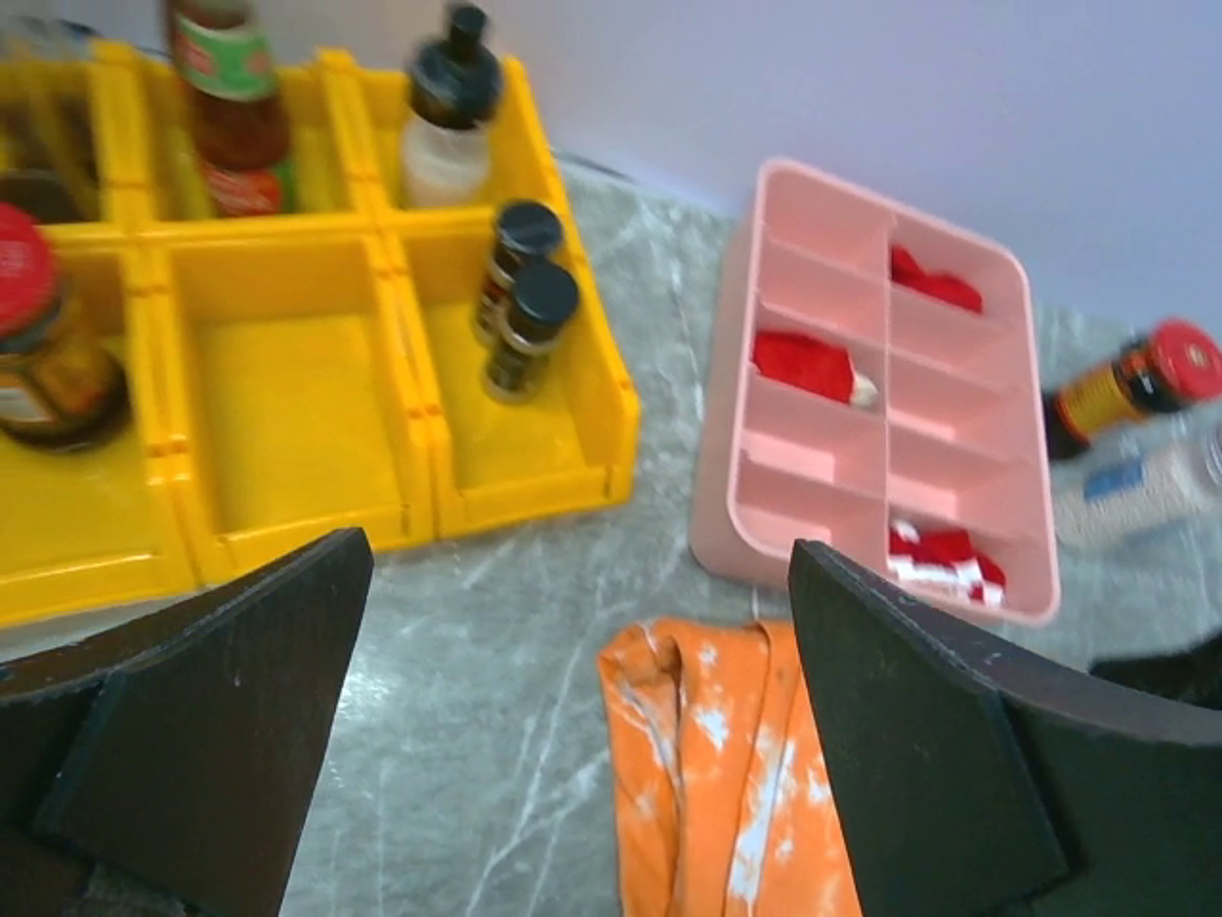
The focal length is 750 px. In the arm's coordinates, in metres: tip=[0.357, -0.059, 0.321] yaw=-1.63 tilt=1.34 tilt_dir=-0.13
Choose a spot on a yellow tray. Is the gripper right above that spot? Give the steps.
Yellow tray: pixel (289, 409)
Where the gripper would land: (422, 721)
Error right in the picture ≈ -0.102 m
Error up in the picture ≈ 0.172 m
Picture right, in the arm's axes = (cos(yaw), sin(yaw)) = (cos(-1.63), sin(-1.63)) = (-0.059, -0.998)
Picture up, in the arm's axes = (-sin(yaw), cos(yaw)) = (0.998, -0.059)
Move = error right × picture right + error up × picture up = -0.102 × (-0.059, -0.998) + 0.172 × (0.998, -0.059) = (0.178, 0.092) m
New position = tip + move = (0.357, -0.059) + (0.178, 0.092) = (0.535, 0.033) m
Length of the move = √(0.178² + 0.092²) = 0.200 m
Lined up (within 0.02 m)? 0.200 ≥ 0.02, so no
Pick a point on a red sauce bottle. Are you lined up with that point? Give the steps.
Red sauce bottle: pixel (231, 115)
Where the gripper would land: (422, 721)
Error right in the picture ≈ -0.143 m
Error up in the picture ≈ 0.269 m
Picture right, in the arm's axes = (cos(yaw), sin(yaw)) = (cos(-1.63), sin(-1.63)) = (-0.059, -0.998)
Picture up, in the arm's axes = (-sin(yaw), cos(yaw)) = (0.998, -0.059)
Move = error right × picture right + error up × picture up = -0.143 × (-0.059, -0.998) + 0.269 × (0.998, -0.059) = (0.277, 0.127) m
New position = tip + move = (0.357, -0.059) + (0.277, 0.127) = (0.634, 0.068) m
Length of the move = √(0.277² + 0.127²) = 0.305 m
Lined up (within 0.02 m)? 0.305 ≥ 0.02, so no
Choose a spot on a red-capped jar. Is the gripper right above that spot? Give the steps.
Red-capped jar: pixel (39, 344)
Where the gripper would land: (422, 721)
Error right in the picture ≈ -0.191 m
Error up in the picture ≈ 0.131 m
Picture right, in the arm's axes = (cos(yaw), sin(yaw)) = (cos(-1.63), sin(-1.63)) = (-0.059, -0.998)
Picture up, in the arm's axes = (-sin(yaw), cos(yaw)) = (0.998, -0.059)
Move = error right × picture right + error up × picture up = -0.191 × (-0.059, -0.998) + 0.131 × (0.998, -0.059) = (0.142, 0.183) m
New position = tip + move = (0.357, -0.059) + (0.142, 0.183) = (0.499, 0.124) m
Length of the move = √(0.142² + 0.183²) = 0.232 m
Lined up (within 0.02 m)? 0.232 ≥ 0.02, so no
